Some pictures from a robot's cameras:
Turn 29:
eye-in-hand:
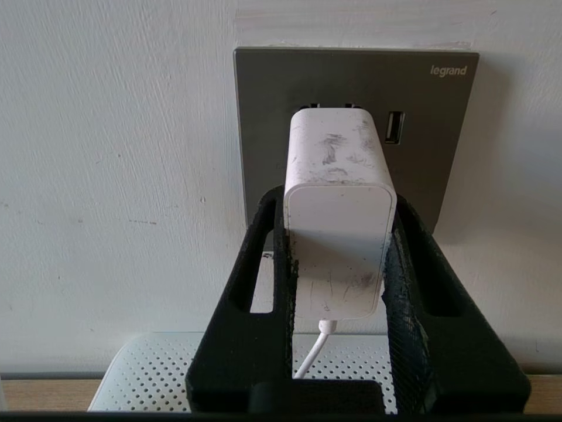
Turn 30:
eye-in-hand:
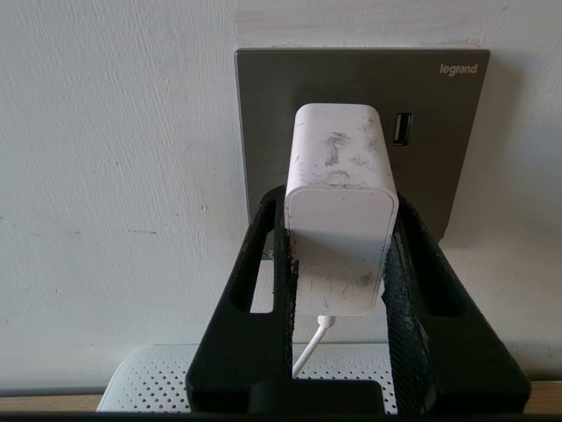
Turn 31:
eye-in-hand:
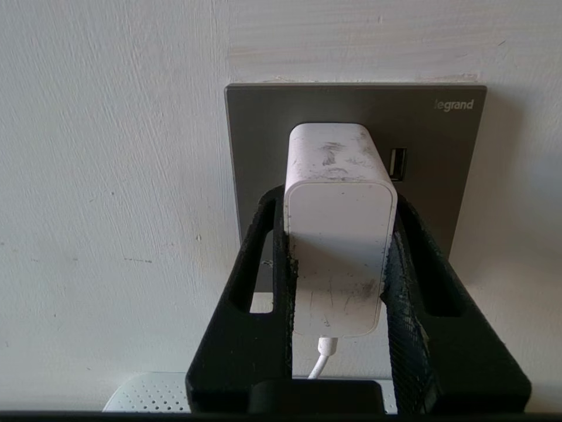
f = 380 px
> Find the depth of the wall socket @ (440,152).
It's about 138 millimetres away.
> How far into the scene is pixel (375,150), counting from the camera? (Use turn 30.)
Pixel (375,150) sits about 110 millimetres away.
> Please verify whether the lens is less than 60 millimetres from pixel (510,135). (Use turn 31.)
No
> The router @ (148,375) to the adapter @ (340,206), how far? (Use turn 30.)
~161 millimetres
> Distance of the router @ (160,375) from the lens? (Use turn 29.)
206 millimetres from the camera.
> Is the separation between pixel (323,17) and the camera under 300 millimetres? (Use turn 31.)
Yes
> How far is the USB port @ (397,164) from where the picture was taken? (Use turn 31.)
The USB port @ (397,164) sits about 142 millimetres away.
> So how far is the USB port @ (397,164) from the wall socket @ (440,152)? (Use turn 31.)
approx 16 millimetres
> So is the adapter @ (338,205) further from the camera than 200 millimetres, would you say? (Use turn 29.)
No
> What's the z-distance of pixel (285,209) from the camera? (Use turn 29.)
102 millimetres, roughly.
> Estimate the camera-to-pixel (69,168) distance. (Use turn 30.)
167 millimetres or so.
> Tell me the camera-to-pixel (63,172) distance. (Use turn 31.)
165 millimetres, roughly.
